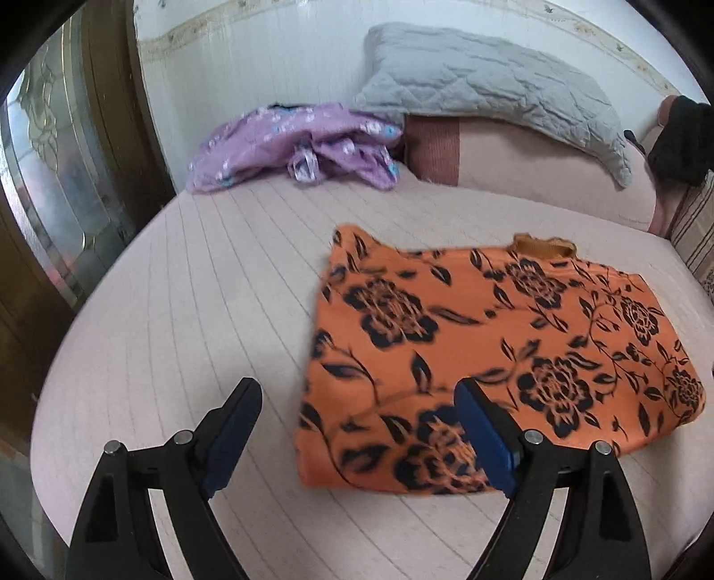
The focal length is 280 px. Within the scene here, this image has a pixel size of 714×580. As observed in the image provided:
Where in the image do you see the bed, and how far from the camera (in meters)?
(178,290), 0.290 meters

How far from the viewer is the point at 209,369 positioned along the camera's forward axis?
0.22 m

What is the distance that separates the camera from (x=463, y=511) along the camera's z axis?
133 millimetres

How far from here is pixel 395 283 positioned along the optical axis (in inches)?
9.35

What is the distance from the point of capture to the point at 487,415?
81 millimetres

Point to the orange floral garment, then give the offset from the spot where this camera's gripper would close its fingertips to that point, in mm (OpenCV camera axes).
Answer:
[491, 348], offset (105, -2, 61)

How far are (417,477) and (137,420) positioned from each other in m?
0.24

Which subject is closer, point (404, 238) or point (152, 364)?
point (152, 364)

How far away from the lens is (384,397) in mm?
165

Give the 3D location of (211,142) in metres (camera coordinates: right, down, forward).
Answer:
(-0.442, -0.501, 0.638)

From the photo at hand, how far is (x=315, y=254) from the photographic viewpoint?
31.8 centimetres

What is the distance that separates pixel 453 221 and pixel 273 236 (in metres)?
0.26

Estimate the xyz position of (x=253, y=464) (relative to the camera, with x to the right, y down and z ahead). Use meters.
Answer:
(-0.073, 0.113, 0.162)

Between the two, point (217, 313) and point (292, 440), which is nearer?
point (292, 440)

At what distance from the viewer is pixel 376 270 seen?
249 mm

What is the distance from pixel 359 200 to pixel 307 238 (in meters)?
0.12

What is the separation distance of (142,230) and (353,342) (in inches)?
36.47

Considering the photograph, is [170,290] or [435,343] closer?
[435,343]

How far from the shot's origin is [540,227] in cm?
36.4
